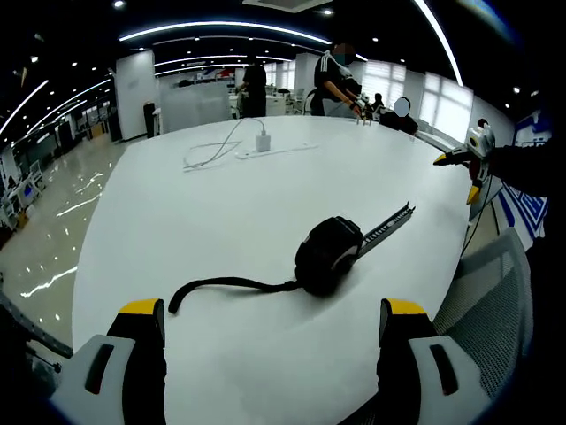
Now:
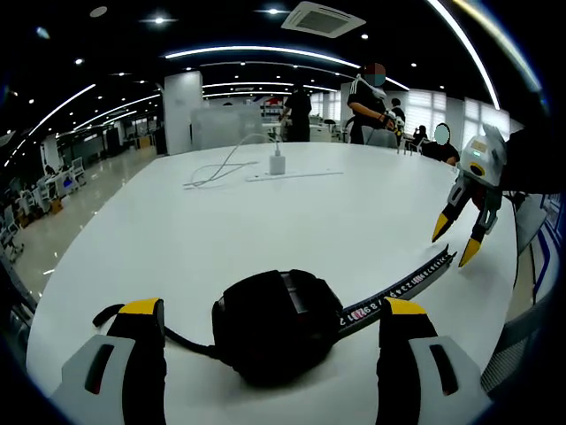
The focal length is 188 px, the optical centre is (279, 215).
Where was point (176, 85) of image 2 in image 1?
[128, 67]
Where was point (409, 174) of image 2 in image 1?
[371, 145]
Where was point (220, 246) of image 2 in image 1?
[250, 216]
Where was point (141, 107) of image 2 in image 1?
[92, 95]
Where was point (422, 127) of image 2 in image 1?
[378, 95]
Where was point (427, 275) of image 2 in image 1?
[396, 221]
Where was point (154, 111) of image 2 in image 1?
[104, 96]
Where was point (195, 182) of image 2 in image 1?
[194, 164]
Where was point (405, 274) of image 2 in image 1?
[383, 220]
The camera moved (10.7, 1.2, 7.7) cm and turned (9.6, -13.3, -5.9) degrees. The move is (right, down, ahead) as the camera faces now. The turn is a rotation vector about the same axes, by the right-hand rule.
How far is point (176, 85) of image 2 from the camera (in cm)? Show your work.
Same point in image 1: (128, 67)
Lens distortion: too large to triangulate
Depth by eye ≈ 351.5 cm
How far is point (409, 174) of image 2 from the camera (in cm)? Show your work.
Same point in image 1: (371, 145)
Lens distortion: too large to triangulate
Depth by eye ≈ 63.0 cm
